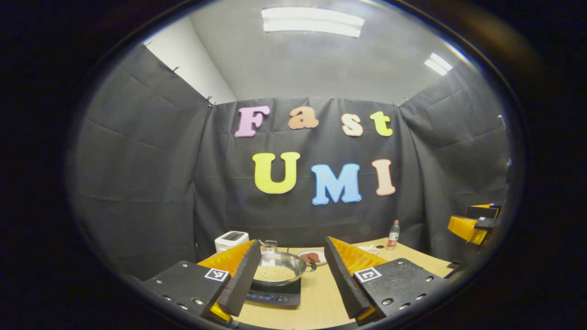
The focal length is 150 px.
(1) Quick one: how much further out is the spot at pixel (228, 188) than the spot at pixel (238, 265)?
Solution: 94.9 centimeters
(2) Distance of the spot at pixel (271, 134) from camera < 70 centimeters? Return a boolean.
Solution: false
(3) Which is closer to the camera if you compare the spot at pixel (299, 74) and the spot at pixel (284, 260)?
Solution: the spot at pixel (284, 260)
